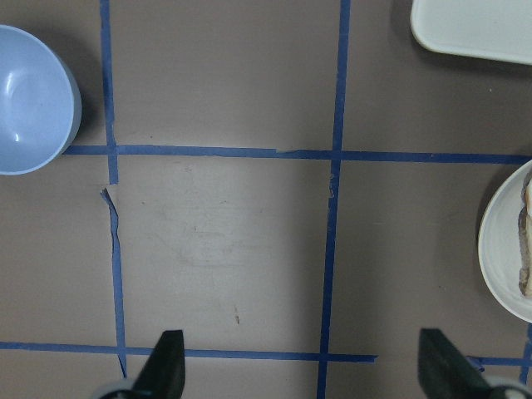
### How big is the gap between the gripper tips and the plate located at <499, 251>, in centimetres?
About 36.3 cm

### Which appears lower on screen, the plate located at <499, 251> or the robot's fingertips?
The robot's fingertips

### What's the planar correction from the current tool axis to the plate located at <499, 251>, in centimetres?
Right: 24.3 cm; down: 2.9 cm

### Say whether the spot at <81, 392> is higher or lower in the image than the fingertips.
Lower

